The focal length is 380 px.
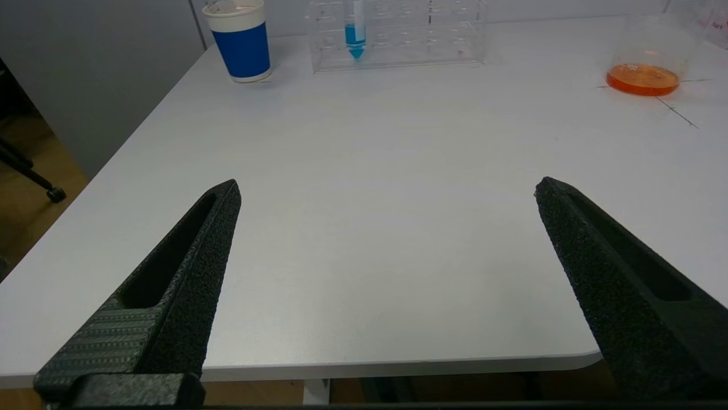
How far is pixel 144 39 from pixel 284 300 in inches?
28.46

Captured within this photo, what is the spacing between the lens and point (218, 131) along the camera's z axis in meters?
0.421

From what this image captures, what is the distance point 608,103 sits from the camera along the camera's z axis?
0.404 meters

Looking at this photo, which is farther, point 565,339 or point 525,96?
point 525,96

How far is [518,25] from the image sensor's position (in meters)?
0.619

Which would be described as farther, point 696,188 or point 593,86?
point 593,86

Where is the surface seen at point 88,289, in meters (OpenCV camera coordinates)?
(-0.197, 0.060, 0.266)

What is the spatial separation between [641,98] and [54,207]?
1.959m

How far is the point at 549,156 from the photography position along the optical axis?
342 mm

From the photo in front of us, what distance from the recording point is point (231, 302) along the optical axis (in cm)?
24.9

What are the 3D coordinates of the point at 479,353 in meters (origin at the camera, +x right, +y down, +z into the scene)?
(0.065, 0.083, 0.212)

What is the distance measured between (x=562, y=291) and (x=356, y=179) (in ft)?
0.603

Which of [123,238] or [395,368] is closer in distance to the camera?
[395,368]

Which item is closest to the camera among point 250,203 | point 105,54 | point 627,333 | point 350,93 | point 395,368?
point 627,333

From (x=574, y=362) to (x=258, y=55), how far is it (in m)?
0.480

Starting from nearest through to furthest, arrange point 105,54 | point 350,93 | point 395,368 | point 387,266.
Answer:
point 395,368 → point 387,266 → point 350,93 → point 105,54

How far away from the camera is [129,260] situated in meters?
0.286

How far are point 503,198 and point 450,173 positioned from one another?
2.05 inches

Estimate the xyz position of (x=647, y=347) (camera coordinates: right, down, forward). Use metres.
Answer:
(0.055, 0.028, 0.073)

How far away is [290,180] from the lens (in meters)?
0.344

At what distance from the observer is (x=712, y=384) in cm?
6.1

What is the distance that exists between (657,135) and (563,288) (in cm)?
22.4

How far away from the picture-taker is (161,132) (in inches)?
16.85
